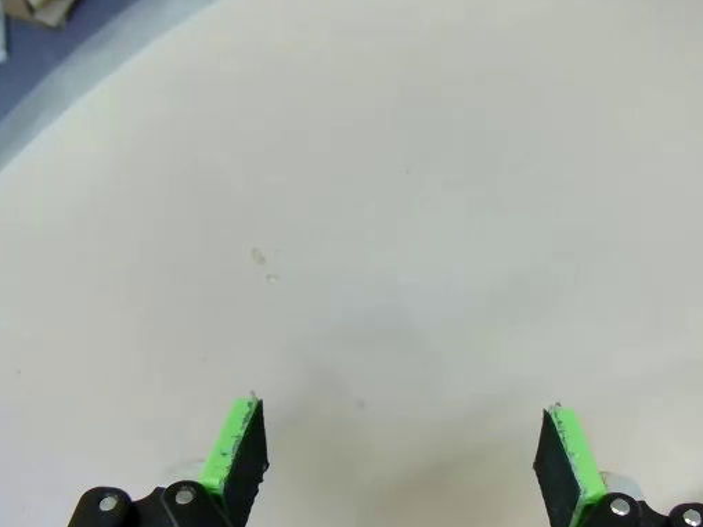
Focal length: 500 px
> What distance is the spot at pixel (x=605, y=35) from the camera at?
Its depth is about 243 mm.
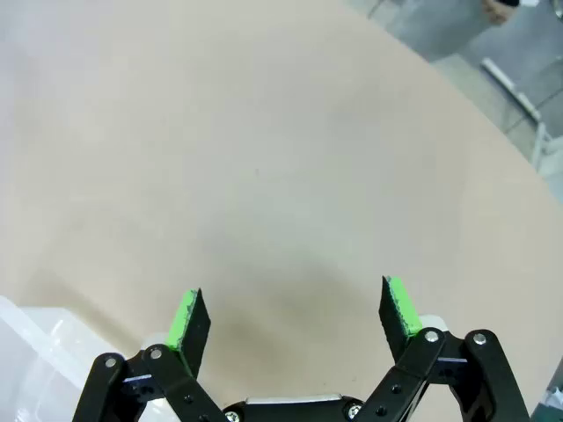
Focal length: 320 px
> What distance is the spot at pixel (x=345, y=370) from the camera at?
Its depth is about 242 mm.
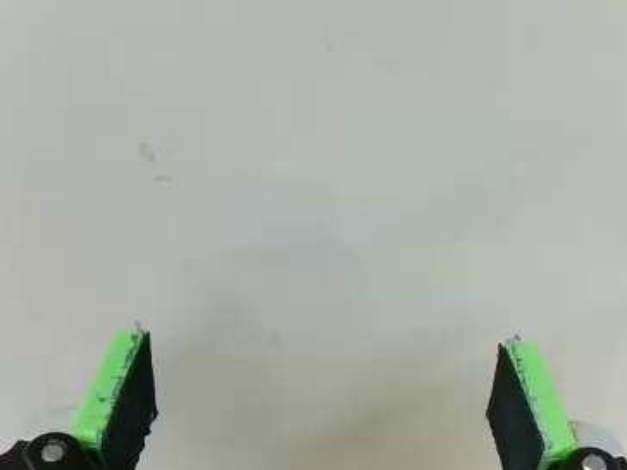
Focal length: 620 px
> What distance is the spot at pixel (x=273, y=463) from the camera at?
Its depth is about 240 mm.
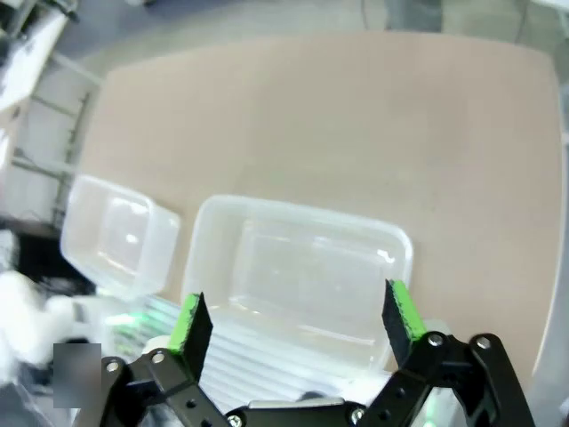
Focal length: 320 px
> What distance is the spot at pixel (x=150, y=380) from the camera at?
Its depth is about 91 mm.
